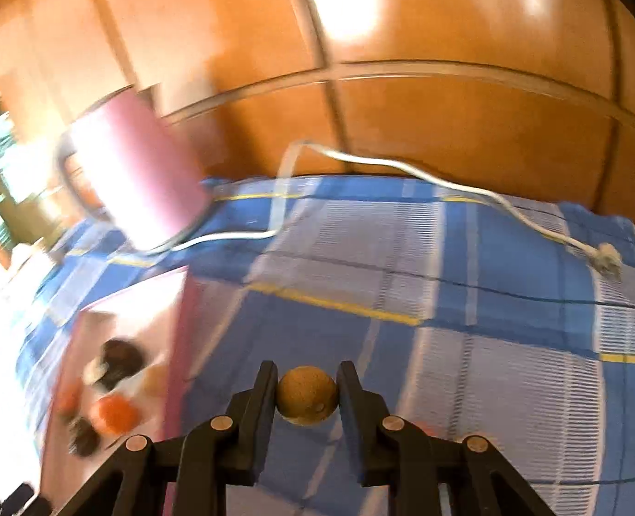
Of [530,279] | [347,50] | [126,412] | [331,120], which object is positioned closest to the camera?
[126,412]

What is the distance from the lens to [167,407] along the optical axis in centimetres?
16.5

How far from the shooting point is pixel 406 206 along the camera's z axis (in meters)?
0.309

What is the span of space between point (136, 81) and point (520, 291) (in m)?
0.674

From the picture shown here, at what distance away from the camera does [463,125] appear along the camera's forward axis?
0.292 metres

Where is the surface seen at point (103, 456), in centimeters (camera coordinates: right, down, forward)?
(-19.5, 17.2, 15.3)

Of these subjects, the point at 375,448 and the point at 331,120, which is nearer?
the point at 375,448

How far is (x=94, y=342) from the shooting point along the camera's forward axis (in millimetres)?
264

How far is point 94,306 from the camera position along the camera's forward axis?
11.13 inches

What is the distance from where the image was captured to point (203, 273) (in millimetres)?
304

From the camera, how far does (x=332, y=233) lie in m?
0.306

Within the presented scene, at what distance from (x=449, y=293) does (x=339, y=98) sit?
278 millimetres

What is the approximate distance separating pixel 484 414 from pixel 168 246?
1.347 ft

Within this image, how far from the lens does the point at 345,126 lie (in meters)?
0.361

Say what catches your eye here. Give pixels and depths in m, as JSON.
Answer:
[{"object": "small tan round fruit", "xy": [308, 400], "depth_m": 0.096}]

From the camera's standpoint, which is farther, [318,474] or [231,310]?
[231,310]

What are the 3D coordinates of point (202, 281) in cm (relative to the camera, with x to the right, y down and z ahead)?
(-12.7, 2.4, 29.4)

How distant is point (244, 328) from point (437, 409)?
0.170 meters
